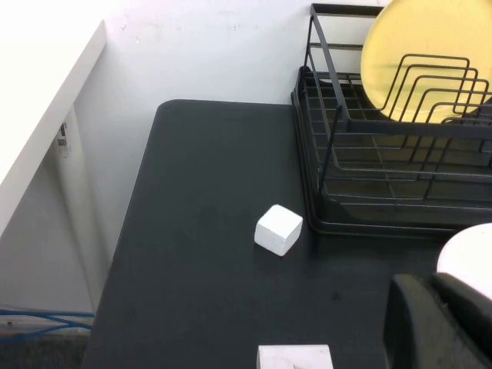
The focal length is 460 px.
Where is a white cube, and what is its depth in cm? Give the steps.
Pixel: (278, 229)
Opposite edges: (267, 249), (289, 209)
Span in pixels = sqrt((289 - 267)**2 + (249 - 209)**2) = 46 px
Real span ~ 4.6 cm
Distance from the camera = focal length * real span / span in pixels = 460 * 4.6 / 46 = 46.0 cm
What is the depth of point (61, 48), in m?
0.59
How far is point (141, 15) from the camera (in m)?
0.66
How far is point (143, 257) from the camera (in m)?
0.46
